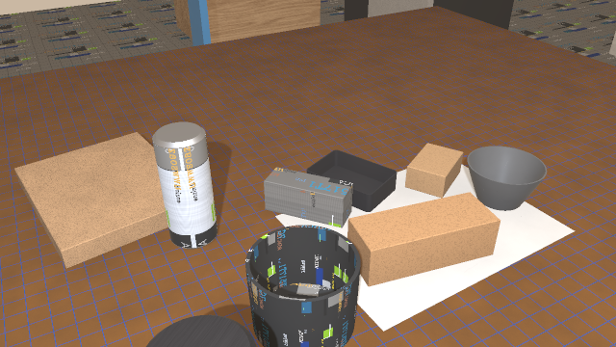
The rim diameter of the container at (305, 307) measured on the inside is 0.092 metres.
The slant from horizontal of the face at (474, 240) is 90 degrees.
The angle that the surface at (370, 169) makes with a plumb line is 0 degrees.
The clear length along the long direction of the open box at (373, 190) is 0.095 metres.
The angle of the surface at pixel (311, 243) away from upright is 1 degree.
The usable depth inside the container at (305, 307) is 0.069 metres.
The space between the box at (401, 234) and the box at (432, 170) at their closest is 0.057 metres.
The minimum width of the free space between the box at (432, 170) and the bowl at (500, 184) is 0.020 metres.
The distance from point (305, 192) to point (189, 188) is 0.137 metres.
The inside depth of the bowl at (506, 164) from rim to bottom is 0.047 metres.
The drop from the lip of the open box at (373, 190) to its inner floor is 0.024 metres.
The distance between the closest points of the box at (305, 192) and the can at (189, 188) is 0.066 metres.
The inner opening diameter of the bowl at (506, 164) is 0.088 metres.
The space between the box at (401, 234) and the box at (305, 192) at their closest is 0.042 metres.
